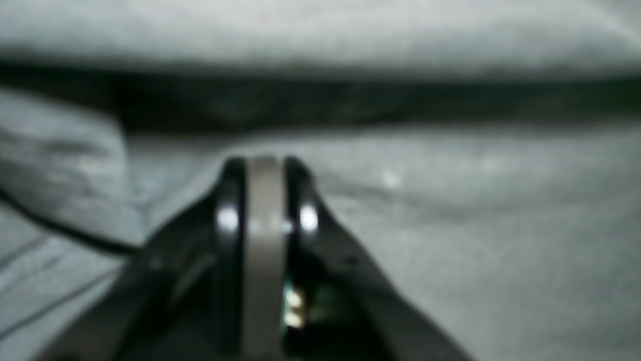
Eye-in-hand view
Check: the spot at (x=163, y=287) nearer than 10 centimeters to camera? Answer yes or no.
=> Yes.
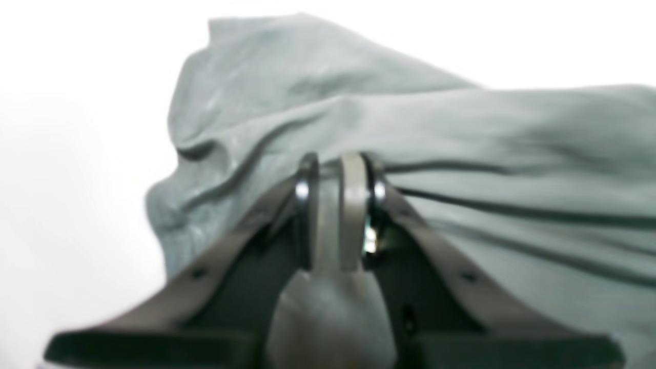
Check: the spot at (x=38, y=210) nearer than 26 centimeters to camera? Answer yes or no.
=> Yes.
